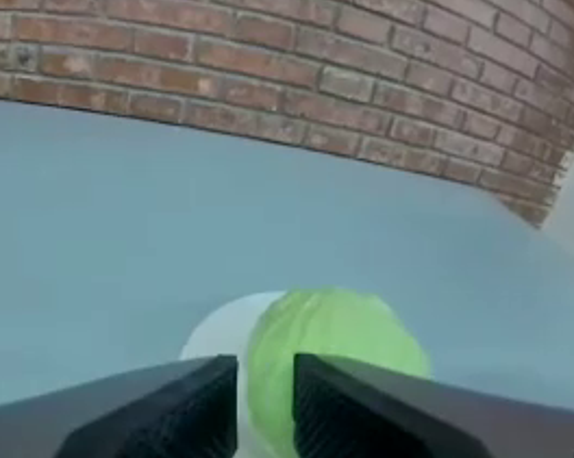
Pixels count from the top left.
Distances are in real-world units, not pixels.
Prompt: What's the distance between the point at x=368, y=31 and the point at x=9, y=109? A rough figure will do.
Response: 68 cm.

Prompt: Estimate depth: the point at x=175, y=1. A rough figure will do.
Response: 47 cm.

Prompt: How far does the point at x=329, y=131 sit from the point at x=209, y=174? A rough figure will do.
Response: 32 cm.

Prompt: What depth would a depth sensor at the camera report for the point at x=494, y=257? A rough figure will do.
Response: 41 cm.

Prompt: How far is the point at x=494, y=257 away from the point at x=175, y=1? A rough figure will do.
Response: 65 cm.

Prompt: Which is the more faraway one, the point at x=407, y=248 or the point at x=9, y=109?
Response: The point at x=9, y=109.

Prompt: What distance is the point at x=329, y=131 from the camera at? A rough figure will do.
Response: 64 cm.

